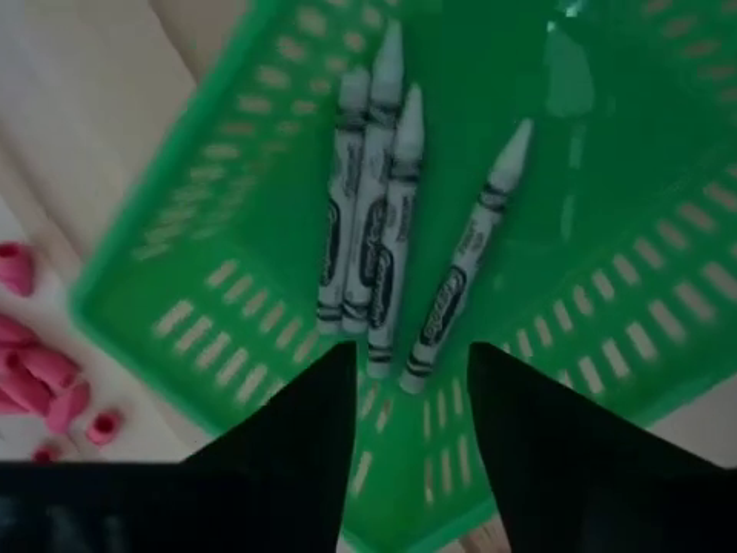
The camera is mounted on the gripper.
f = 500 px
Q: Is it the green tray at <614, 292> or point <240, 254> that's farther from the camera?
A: Point <240, 254>, I'd say.
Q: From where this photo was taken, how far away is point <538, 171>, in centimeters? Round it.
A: It's roughly 14 cm from the lens.
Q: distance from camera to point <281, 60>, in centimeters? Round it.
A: 11 cm, roughly.
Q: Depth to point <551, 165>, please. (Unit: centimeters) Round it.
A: It's roughly 14 cm from the lens.
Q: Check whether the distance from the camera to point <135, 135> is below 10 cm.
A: No.
